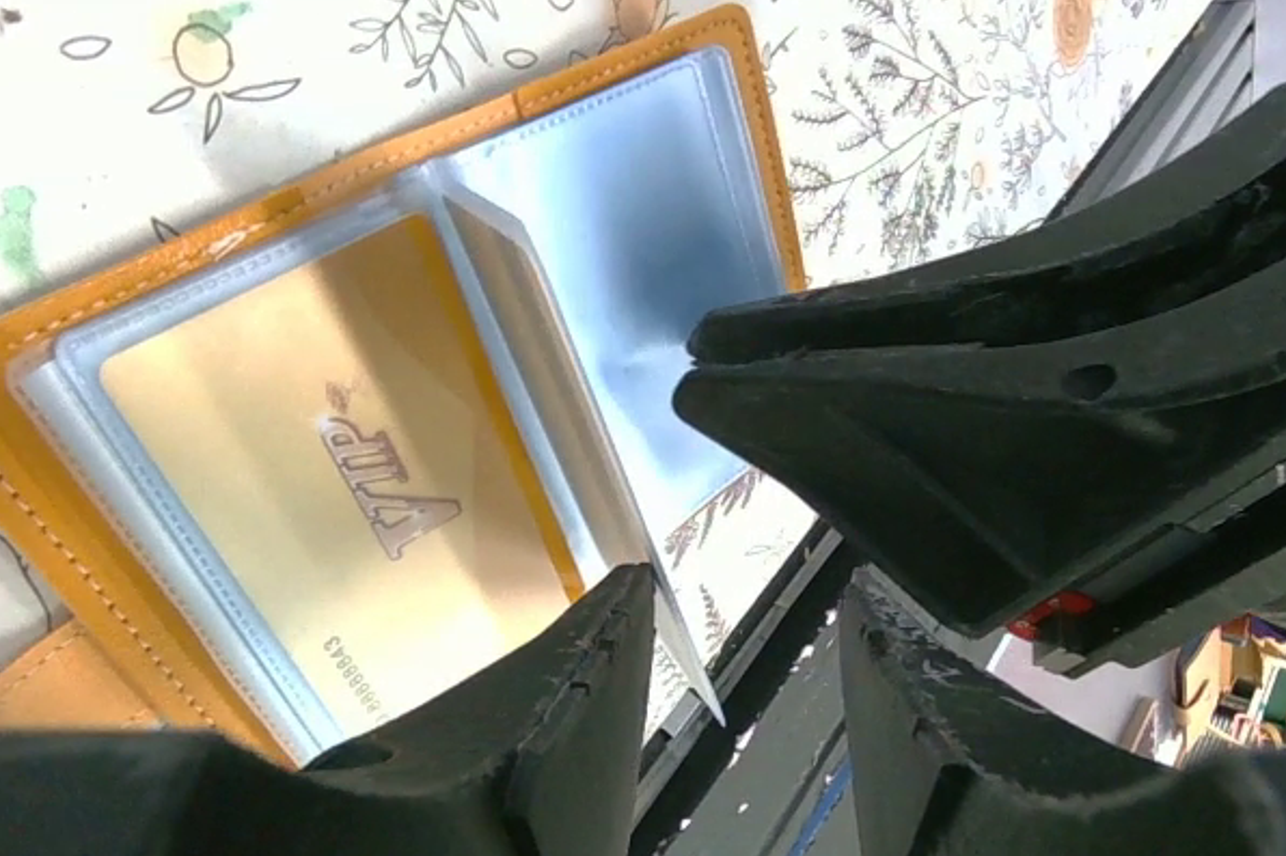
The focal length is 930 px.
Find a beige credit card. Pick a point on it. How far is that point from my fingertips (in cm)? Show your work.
Where the fingertips would meet: pixel (741, 588), depth ≈ 14.9 cm
Beige credit card: pixel (309, 402), depth ≈ 15.4 cm
Forward = object depth - fingertip depth = 15.4 - 14.9 = 0.5 cm
Right of the fingertips ≈ -7.2 cm
Down from the fingertips ≈ -3.0 cm
Straight-line distance = √(forward² + right² + down²) = √(0.5² + (-7.2)² + (-3.0)²) = 7.8 cm
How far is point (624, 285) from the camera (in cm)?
19.1
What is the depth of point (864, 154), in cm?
26.8
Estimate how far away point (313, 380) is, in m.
0.154
